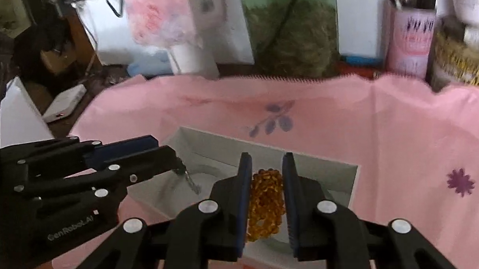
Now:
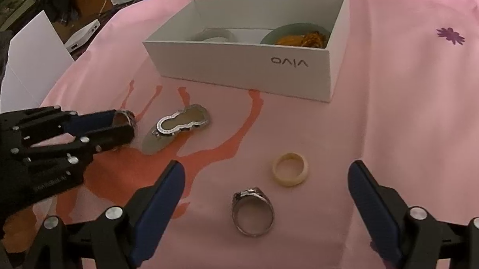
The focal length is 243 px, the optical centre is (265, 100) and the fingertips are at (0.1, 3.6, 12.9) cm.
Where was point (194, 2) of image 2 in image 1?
[181, 130]
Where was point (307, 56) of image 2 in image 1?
[305, 265]
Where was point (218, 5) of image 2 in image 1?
[208, 141]
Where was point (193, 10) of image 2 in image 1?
[180, 137]
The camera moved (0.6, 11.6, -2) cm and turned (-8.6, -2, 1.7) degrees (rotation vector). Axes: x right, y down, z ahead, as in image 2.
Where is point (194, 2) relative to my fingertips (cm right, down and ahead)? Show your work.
Same point in image 1: (181, 130)
Lens distortion: too large to triangulate
Estimated depth ~ 27.2 cm
Right of the camera ~ -8.8 cm
Down from the camera ~ -12.1 cm
Offset = (right, down, depth) - fingertips = (-8.8, -12.1, 27.2) - (0.1, 3.6, 12.9) = (-8.9, -15.7, 14.3) cm
Between the fingers? no
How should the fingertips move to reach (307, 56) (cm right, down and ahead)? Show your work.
Same point in image 1: (305, 265)
Lens distortion: too large to triangulate
Estimated depth ~ 15.2 cm
Right of the camera ~ 2.7 cm
Down from the camera ~ -2.9 cm
Offset = (right, down, depth) - fingertips = (2.7, -2.9, 15.2) - (0.1, 3.6, 12.9) = (2.6, -6.5, 2.3) cm
Between the fingers? no
